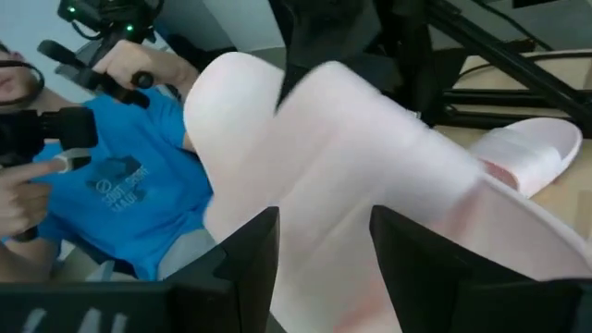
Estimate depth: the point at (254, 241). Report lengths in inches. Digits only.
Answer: 3.0
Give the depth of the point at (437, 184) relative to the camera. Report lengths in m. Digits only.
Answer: 0.113
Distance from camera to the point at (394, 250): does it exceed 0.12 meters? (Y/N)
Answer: N
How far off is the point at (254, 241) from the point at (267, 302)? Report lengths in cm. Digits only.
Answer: 2.2
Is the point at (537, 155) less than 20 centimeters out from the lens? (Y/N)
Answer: N
